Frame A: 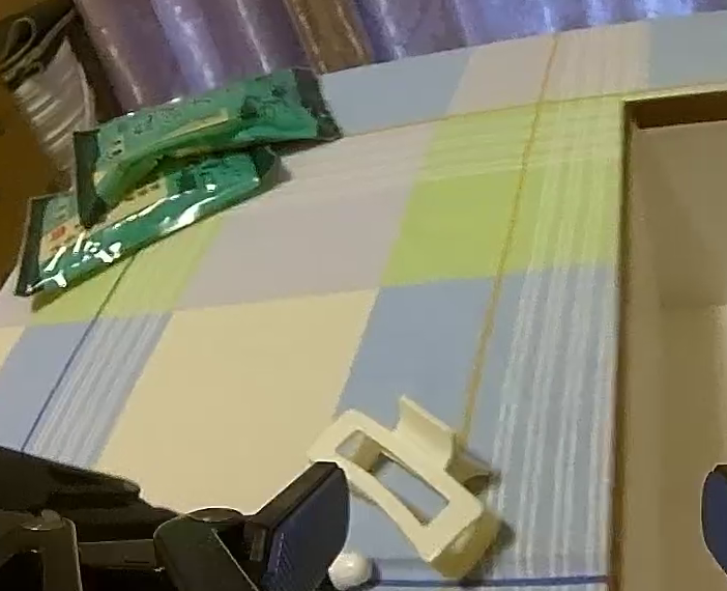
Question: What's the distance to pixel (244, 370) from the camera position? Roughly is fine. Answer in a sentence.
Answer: The estimated depth of pixel (244, 370) from the camera is 0.43 m.

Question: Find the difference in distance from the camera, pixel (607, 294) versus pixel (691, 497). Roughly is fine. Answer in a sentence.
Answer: With pixel (691, 497) set to zero depth, pixel (607, 294) sits at 0.10 m.

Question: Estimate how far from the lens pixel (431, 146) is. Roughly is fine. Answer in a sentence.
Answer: Pixel (431, 146) appears at a camera distance of 0.53 m.

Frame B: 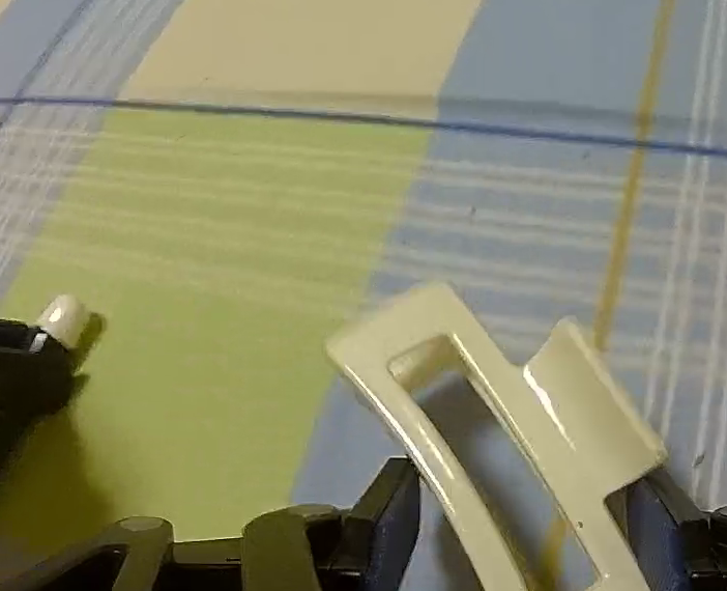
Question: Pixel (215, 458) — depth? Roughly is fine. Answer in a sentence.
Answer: The depth of pixel (215, 458) is 0.21 m.

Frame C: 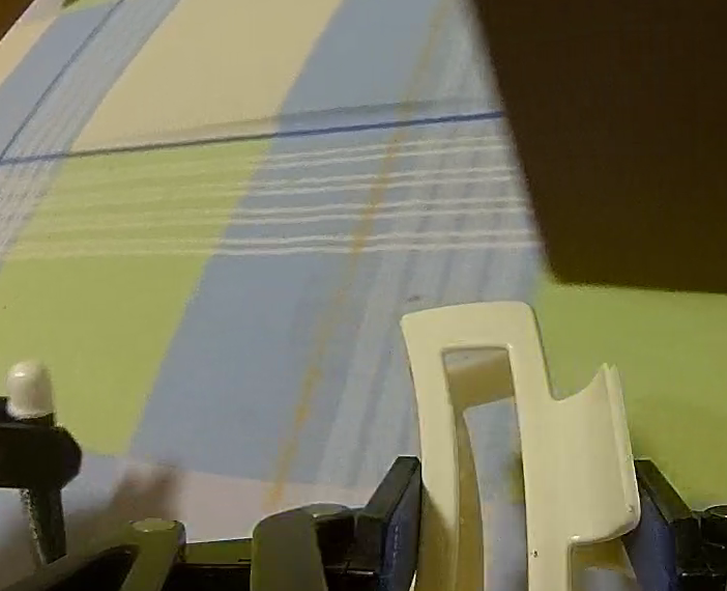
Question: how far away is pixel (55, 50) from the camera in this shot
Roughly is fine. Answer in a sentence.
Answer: From the lens, pixel (55, 50) is about 0.54 m away.

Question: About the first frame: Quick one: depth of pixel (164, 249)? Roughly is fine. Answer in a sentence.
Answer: Relative to the camera, pixel (164, 249) sits at a depth of 0.56 m.

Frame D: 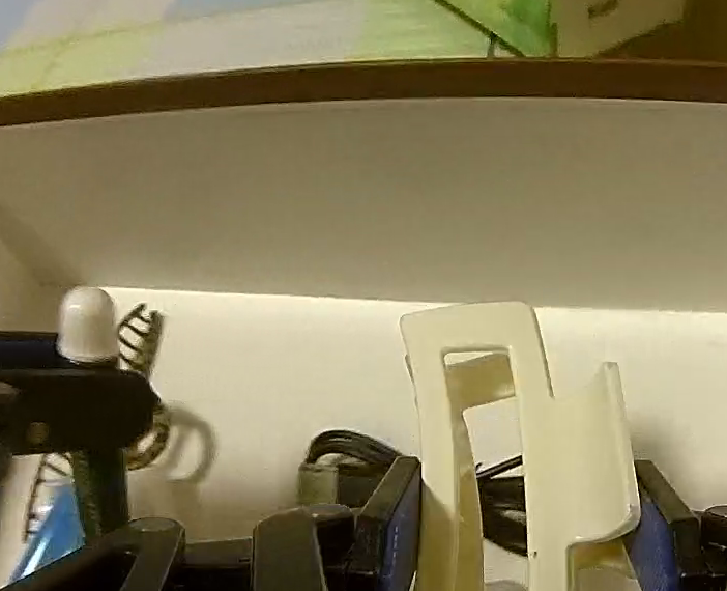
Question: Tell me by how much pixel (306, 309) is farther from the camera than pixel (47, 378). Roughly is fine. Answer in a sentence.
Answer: The depth of pixel (306, 309) exceeds that of pixel (47, 378) by 0.15 m.

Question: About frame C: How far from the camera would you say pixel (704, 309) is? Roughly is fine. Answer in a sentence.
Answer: Pixel (704, 309) is at a depth of 0.23 m.

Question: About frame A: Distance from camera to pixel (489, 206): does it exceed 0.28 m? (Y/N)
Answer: Y.

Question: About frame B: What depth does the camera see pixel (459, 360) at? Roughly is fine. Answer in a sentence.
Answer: Relative to the camera, pixel (459, 360) sits at a depth of 0.16 m.

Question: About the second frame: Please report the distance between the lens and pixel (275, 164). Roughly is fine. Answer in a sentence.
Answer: The depth at pixel (275, 164) is 0.27 m.

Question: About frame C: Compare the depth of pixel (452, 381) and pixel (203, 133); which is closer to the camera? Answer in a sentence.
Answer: Weighing pixel (452, 381) against pixel (203, 133) for camera distance, the nearer is pixel (452, 381).

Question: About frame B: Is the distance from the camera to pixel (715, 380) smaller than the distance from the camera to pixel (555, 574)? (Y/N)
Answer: N.

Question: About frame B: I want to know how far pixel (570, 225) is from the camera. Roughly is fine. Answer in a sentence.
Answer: Measured from the camera, pixel (570, 225) is 0.22 m away.

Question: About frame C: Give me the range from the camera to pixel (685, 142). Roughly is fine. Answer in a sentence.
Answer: Pixel (685, 142) appears at a camera distance of 0.18 m.

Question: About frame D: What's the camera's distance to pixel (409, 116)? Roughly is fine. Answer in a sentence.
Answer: Measured from the camera, pixel (409, 116) is 0.21 m away.

